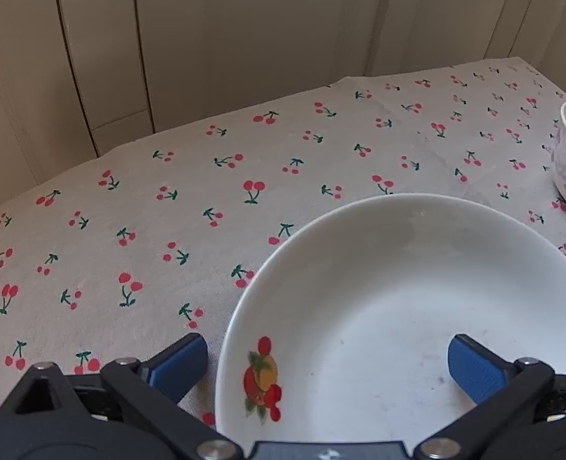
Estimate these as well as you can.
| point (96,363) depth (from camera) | 5.7 inches |
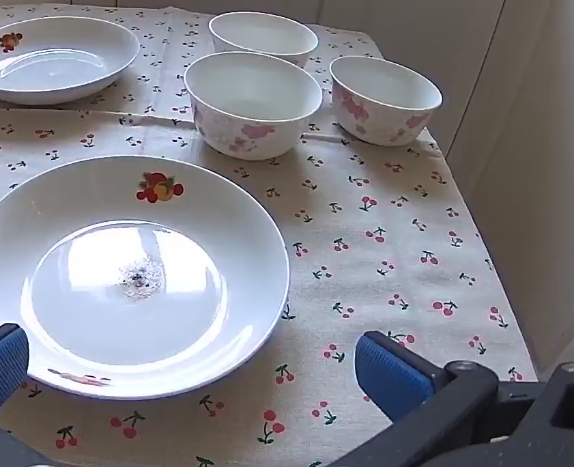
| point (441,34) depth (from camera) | 36.7 inches |
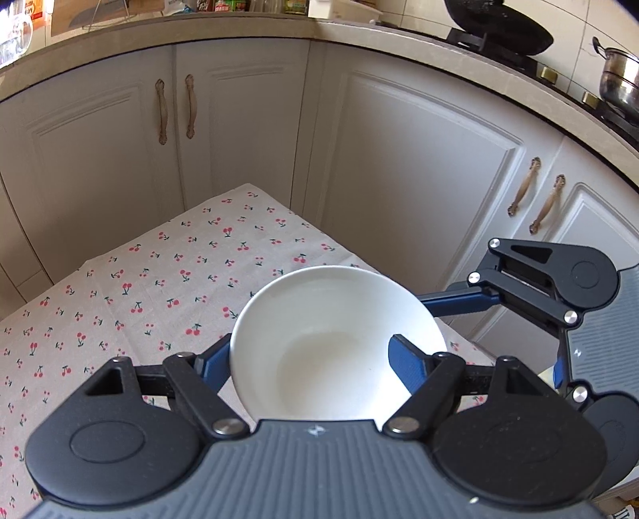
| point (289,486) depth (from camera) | 1.6 inches |
